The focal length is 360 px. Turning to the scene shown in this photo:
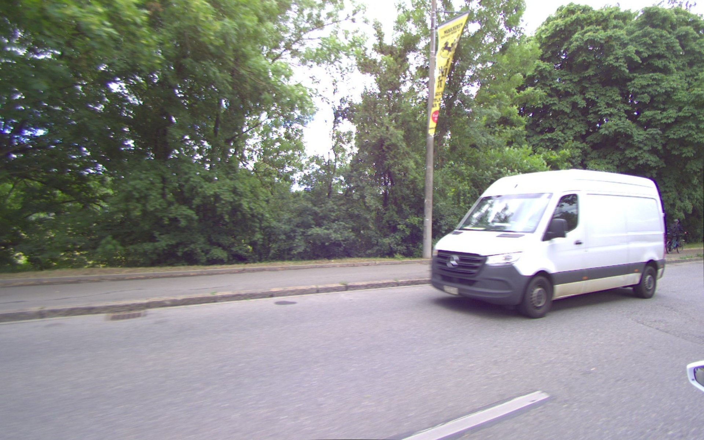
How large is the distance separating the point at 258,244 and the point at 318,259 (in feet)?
7.69

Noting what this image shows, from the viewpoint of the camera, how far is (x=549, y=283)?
20.3 ft

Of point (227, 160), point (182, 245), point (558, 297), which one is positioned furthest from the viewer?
point (227, 160)

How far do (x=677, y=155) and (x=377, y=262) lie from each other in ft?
64.4

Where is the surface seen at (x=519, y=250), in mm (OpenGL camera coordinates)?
(2832, -465, -6210)

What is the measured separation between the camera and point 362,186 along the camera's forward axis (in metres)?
12.1

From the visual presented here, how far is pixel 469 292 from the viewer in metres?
7.61

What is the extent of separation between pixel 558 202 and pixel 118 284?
909 cm

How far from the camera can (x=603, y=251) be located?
708 centimetres

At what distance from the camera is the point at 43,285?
660 cm

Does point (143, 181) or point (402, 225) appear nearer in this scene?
point (143, 181)

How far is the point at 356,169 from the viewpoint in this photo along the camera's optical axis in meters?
12.3

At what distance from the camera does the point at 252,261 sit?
963cm

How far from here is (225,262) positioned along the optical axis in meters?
9.28

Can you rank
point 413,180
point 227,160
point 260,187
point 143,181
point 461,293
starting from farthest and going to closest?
point 413,180 → point 260,187 → point 227,160 → point 143,181 → point 461,293

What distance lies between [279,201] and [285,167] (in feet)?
15.1

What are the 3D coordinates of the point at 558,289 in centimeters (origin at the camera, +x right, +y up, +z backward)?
(357, -112, -633)

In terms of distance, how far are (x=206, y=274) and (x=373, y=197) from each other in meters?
5.85

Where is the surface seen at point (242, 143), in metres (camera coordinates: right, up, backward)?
(-5.31, 3.59, -17.12)

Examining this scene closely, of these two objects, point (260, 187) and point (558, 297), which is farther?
point (260, 187)

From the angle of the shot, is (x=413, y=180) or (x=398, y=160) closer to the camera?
(x=398, y=160)

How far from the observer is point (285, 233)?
1161cm

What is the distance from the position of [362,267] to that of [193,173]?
4907 mm
